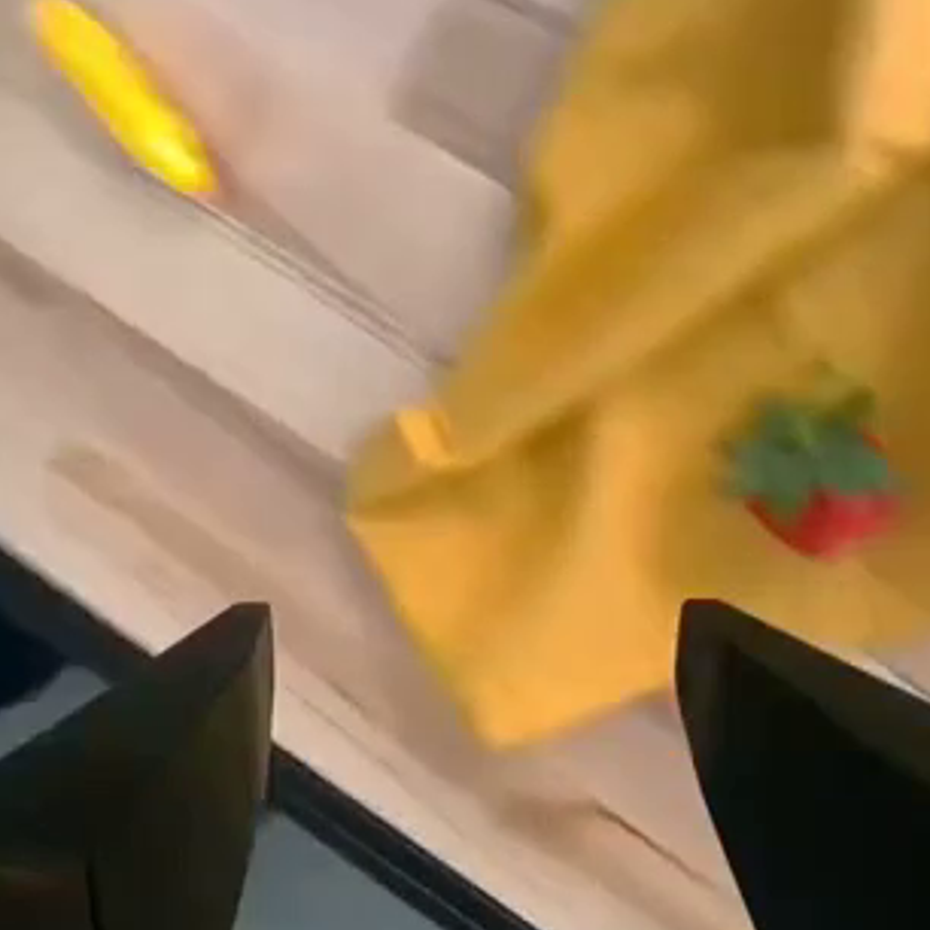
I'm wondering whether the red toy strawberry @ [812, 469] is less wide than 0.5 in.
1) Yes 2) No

2

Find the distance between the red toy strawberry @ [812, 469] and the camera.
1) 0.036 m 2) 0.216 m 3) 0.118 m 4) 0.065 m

2

